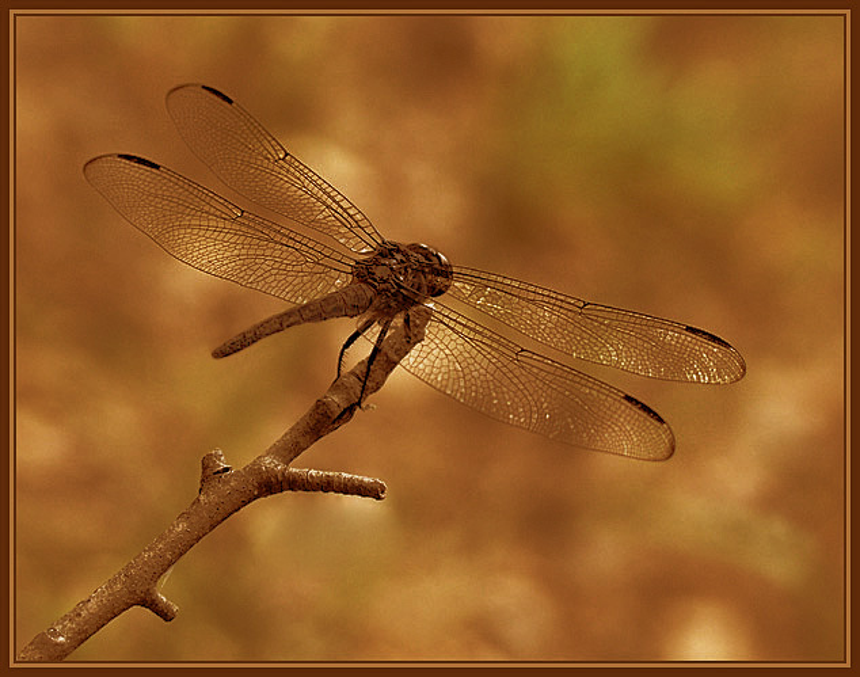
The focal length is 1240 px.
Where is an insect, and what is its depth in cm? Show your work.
Pixel: (399, 285)
Edges: (90, 160), (670, 432)
Apparent size = √((670 − 90)² + (432 − 160)²) = 641 px
True size ≈ 8.0 cm
Distance = focal length × true size ÷ apparent size = 1240 × 8.0 ÷ 641 = 15.5 cm
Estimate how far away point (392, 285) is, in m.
0.152
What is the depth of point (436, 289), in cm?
15.3
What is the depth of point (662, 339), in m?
0.150
